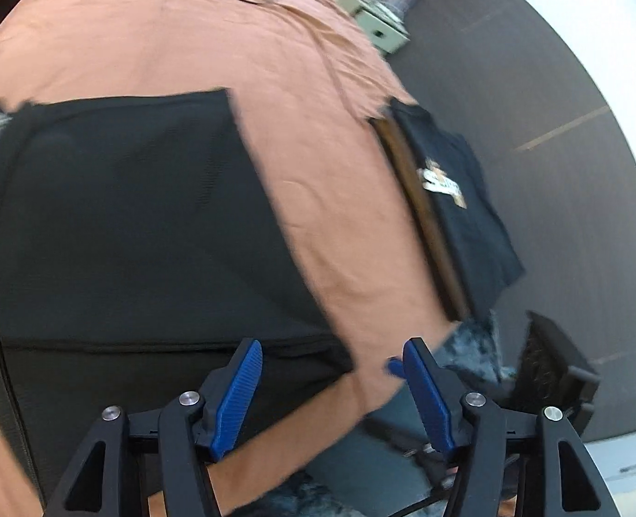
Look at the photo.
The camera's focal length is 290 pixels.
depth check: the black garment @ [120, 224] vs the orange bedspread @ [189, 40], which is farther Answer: The orange bedspread, it's more distant.
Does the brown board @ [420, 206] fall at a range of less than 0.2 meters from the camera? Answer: no
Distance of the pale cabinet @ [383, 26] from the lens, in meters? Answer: About 1.073 meters.
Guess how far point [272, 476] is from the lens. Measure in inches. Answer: Point [272, 476] sits about 6.9 inches away.
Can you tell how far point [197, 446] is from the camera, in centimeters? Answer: It's roughly 6.0 centimeters from the lens.
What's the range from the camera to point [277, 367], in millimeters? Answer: It's 193 millimeters away.
